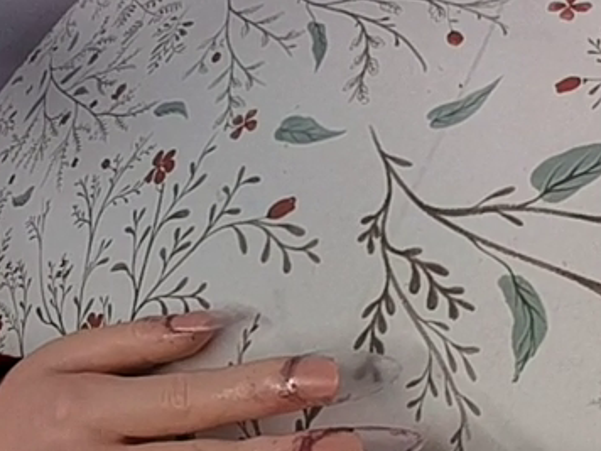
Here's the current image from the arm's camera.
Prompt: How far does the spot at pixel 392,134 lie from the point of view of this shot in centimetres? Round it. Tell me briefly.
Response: The spot at pixel 392,134 sits about 18 centimeters away.

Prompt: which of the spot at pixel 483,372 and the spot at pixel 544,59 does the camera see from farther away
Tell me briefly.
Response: The spot at pixel 544,59, it's more distant.

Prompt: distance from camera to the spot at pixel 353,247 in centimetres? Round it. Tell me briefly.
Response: About 17 centimeters from the camera.

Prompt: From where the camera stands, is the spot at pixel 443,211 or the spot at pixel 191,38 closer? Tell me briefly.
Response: The spot at pixel 443,211, it seems.

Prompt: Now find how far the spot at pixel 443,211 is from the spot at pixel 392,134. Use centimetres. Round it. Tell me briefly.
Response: Around 4 centimeters, point to point.

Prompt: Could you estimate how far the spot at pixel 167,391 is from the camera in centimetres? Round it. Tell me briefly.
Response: Maybe 15 centimeters.

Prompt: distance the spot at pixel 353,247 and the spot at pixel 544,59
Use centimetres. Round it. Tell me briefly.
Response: I get 8 centimeters.

